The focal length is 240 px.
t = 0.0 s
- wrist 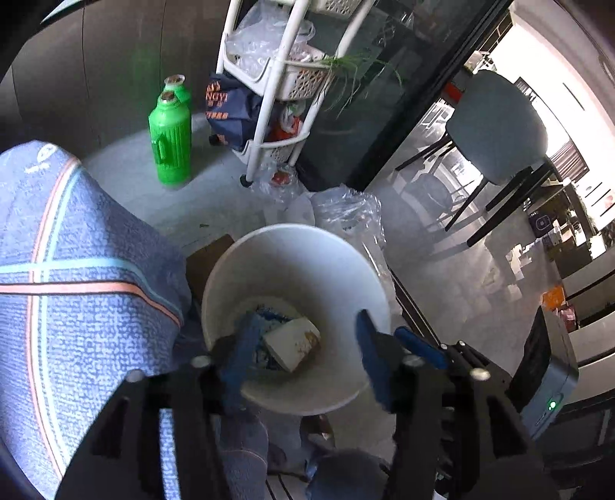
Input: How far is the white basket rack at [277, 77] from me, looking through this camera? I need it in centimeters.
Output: 46.1
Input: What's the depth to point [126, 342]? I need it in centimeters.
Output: 8.4
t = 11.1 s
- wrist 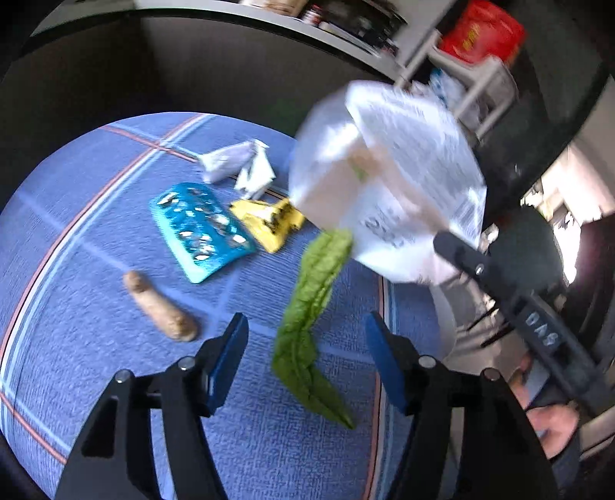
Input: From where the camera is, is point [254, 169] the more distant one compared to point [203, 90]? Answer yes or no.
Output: no
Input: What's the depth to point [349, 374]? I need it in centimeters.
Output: 18.5
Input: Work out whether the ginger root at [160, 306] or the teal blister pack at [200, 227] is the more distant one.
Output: teal blister pack
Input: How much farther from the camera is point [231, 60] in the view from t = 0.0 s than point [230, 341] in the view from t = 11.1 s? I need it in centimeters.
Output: 44.1
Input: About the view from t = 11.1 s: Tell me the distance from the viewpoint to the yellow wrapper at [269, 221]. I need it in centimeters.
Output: 21.0
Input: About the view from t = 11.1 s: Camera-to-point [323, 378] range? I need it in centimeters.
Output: 17.0
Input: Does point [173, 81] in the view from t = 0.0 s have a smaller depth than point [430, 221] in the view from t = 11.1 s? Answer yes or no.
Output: no
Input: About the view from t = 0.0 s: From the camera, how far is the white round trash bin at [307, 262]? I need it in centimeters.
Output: 31.1
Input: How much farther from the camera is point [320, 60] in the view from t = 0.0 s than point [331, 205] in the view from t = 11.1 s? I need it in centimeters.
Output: 33.3
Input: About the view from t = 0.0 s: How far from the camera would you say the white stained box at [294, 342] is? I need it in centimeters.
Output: 30.4
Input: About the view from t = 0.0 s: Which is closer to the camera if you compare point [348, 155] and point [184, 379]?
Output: point [184, 379]
